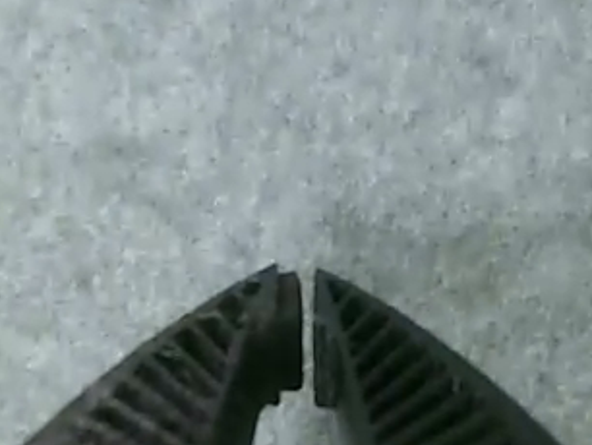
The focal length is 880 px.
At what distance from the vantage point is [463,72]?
0.460ft

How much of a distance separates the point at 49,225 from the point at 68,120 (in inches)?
0.66

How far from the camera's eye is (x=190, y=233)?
0.461 ft

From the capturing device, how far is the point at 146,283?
0.461 feet

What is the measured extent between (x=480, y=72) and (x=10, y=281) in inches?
3.20

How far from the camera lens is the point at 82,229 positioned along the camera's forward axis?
0.141 metres

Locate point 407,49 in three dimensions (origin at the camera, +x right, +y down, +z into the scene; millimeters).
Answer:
(18, -28, 140)

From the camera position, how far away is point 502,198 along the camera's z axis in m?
0.140

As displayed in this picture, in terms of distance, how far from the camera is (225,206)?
0.461ft

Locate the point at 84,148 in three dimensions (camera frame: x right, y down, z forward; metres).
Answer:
(-0.033, -0.012, 0.141)

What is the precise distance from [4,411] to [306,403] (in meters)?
0.046

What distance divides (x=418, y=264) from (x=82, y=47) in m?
0.064

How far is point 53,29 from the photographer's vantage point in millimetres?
141

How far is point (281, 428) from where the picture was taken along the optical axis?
0.138m

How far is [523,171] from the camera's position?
0.459 feet

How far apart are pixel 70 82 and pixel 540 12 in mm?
77

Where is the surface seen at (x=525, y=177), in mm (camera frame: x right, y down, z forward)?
(37, -7, 140)
